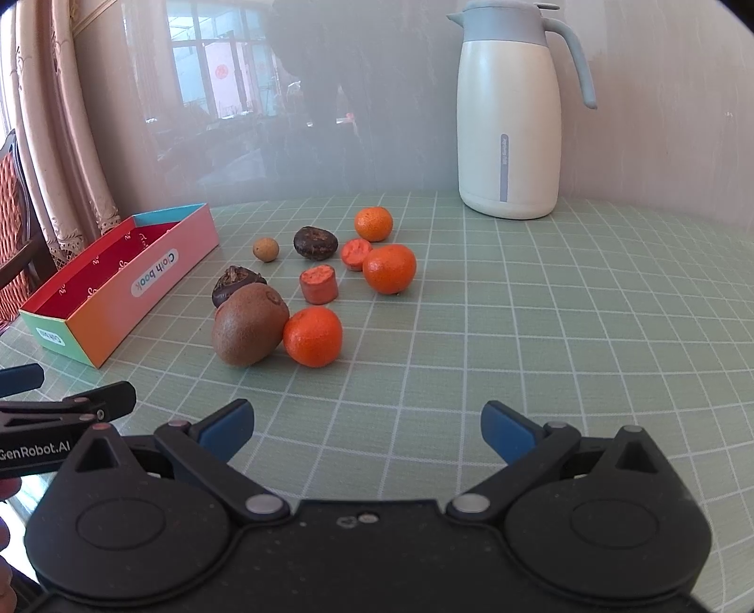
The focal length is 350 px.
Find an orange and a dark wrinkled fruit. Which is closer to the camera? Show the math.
Orange: pixel (312, 335), depth: about 22.0 cm
Dark wrinkled fruit: pixel (315, 243), depth: about 34.4 cm
Depths: 22.0 < 34.4
Closer: orange
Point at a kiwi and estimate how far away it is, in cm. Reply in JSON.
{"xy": [249, 322], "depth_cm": 21.9}
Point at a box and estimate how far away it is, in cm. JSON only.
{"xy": [82, 313], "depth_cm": 23.8}
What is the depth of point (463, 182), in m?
0.410
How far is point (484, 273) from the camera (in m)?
0.306
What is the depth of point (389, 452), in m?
0.181
